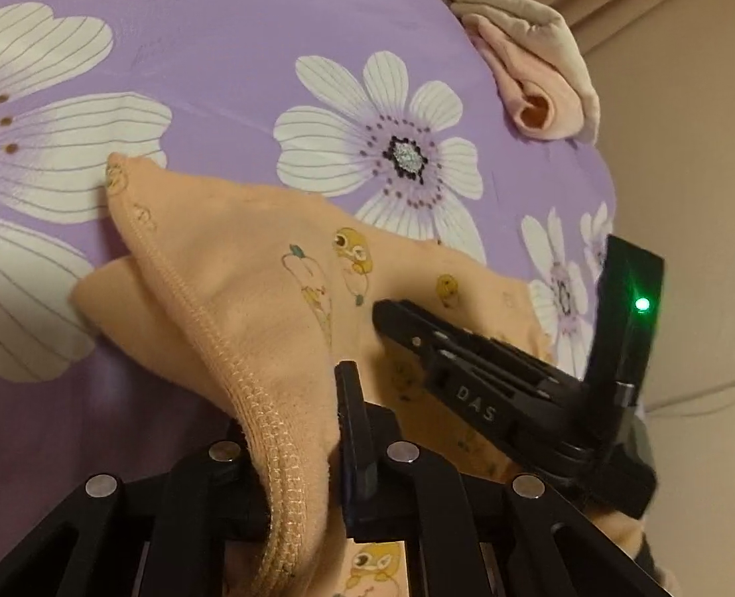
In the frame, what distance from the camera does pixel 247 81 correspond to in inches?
9.31

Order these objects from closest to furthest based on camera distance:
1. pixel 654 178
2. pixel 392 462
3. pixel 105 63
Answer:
1. pixel 392 462
2. pixel 105 63
3. pixel 654 178

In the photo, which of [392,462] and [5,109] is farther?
[5,109]

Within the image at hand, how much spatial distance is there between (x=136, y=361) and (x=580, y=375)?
0.482 meters

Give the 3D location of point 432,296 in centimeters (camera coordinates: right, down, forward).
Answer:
(4.4, -0.1, 27.4)

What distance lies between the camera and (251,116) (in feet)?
0.755

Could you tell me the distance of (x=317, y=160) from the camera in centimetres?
25.9

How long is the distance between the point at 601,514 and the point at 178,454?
7.05 inches

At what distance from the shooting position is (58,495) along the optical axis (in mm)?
102

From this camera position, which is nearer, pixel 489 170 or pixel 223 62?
pixel 223 62

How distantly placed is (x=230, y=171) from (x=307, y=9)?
0.209m

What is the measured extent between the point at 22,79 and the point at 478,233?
37.8 cm

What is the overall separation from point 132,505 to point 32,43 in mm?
234

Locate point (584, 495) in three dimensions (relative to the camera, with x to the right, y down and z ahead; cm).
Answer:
(9.4, 8.4, 14.2)

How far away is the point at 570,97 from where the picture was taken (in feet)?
1.589

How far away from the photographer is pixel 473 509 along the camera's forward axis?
7.1cm

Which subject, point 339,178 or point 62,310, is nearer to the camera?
point 62,310

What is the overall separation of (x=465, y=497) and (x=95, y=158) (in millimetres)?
193

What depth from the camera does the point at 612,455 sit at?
0.138 meters

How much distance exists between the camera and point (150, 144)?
17.3 cm

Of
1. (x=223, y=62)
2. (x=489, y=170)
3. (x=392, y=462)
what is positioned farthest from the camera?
(x=489, y=170)

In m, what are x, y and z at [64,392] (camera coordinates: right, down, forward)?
(-0.109, 0.037, 0.117)

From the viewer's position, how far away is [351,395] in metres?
0.103
